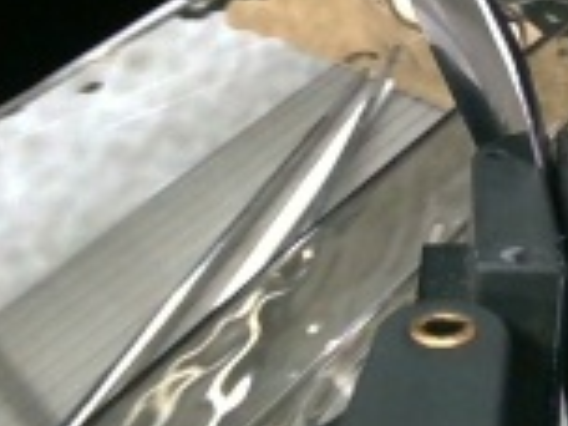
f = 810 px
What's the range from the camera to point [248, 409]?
25.5 centimetres
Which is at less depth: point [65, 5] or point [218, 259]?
Point [218, 259]
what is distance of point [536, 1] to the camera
30.2 centimetres
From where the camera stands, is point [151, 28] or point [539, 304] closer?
Point [539, 304]
